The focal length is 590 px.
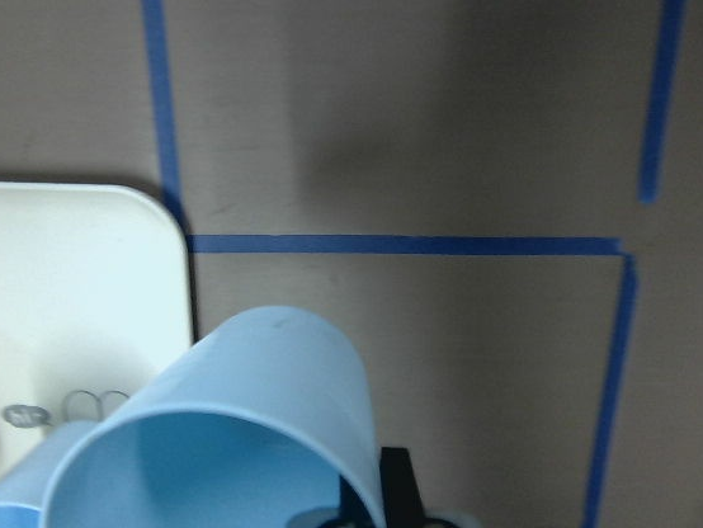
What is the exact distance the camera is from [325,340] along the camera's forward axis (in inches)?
6.76

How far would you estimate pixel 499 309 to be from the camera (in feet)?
1.062

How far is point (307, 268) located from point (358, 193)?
49mm

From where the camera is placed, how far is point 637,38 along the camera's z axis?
0.279 m

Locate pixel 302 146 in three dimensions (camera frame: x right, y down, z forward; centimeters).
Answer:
(-2.4, -5.9, 29.2)

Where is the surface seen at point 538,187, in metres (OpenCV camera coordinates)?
(0.095, -0.039, 0.302)

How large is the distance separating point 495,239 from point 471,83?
0.080 meters

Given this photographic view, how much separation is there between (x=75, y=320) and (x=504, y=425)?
0.825 feet

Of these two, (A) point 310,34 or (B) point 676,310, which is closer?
(A) point 310,34

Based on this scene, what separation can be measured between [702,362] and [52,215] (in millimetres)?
364

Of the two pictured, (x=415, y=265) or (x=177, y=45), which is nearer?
(x=177, y=45)

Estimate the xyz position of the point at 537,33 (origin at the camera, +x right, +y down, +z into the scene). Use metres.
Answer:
(0.087, -0.108, 0.277)

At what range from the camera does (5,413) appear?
1.097 ft

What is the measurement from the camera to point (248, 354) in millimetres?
141

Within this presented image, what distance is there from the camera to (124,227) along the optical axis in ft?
0.983

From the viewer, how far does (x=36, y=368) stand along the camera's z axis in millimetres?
326

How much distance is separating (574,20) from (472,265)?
12.7cm

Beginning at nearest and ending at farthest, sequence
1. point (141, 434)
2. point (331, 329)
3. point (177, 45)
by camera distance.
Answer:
point (141, 434), point (331, 329), point (177, 45)

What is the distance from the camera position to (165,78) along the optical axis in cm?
28.0

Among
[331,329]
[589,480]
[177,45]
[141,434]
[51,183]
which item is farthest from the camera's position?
[589,480]

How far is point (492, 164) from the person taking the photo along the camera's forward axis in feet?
0.975

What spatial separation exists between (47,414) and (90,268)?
3.83 inches

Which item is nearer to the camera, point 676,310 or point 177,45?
point 177,45
